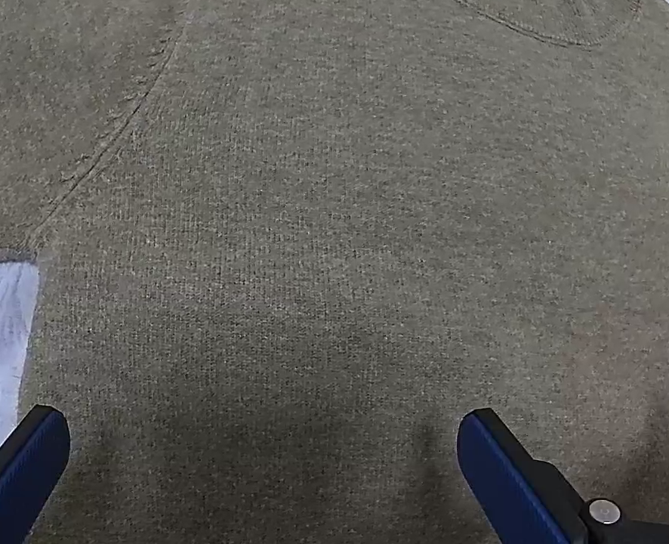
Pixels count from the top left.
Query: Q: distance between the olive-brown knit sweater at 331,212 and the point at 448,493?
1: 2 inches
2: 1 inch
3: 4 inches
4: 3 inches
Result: 3
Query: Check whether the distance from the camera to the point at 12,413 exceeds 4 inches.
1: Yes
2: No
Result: 1
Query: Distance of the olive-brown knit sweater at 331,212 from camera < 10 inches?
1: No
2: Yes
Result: 2
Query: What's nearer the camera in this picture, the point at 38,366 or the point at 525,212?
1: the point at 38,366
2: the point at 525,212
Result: 1
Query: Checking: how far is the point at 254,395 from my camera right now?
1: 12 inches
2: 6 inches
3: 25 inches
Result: 2
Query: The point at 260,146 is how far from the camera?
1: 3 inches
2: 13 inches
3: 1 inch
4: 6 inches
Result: 4
